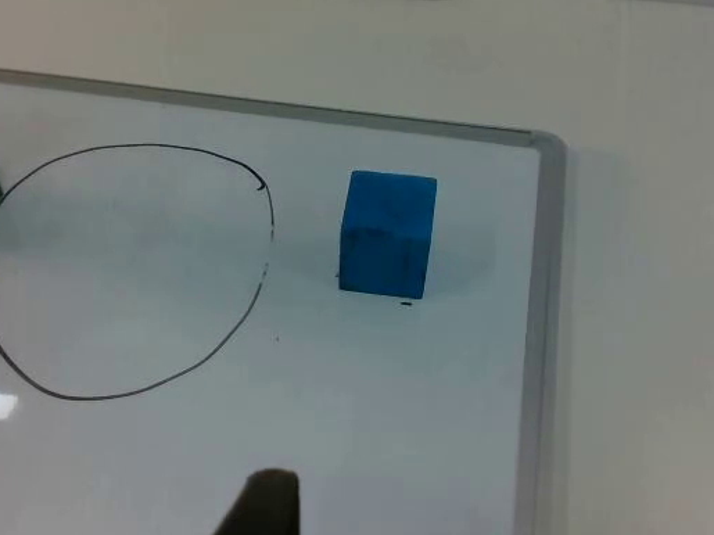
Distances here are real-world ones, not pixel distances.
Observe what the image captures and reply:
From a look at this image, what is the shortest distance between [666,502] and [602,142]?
26.9cm

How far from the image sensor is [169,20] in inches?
27.16

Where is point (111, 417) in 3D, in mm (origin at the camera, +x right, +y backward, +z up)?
(-125, -428, -77)

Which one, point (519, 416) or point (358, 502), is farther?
point (519, 416)

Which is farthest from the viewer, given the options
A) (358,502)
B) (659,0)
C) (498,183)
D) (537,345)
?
(659,0)

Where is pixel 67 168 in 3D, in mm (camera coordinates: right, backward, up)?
(-191, -559, 65)

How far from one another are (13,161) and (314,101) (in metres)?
0.211

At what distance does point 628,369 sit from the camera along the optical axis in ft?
1.498

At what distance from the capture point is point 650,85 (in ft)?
2.070

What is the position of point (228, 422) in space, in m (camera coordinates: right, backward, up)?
(-0.066, -0.426, -0.079)

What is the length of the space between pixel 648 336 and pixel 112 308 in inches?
11.79

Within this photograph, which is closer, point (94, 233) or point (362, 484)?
point (362, 484)

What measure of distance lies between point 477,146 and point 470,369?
186mm

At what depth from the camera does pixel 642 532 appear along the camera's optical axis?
39.3cm

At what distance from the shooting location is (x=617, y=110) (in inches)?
24.07

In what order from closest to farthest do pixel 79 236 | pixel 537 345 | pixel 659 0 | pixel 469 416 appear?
pixel 469 416 → pixel 537 345 → pixel 79 236 → pixel 659 0

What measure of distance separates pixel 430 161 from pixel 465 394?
7.34 inches

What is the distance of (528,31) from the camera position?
2.231ft

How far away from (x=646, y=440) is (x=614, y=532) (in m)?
0.056

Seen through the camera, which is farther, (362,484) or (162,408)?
(162,408)

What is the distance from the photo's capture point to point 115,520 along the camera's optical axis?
0.390 m

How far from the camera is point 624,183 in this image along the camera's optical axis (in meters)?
0.558

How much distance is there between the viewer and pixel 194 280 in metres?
0.492
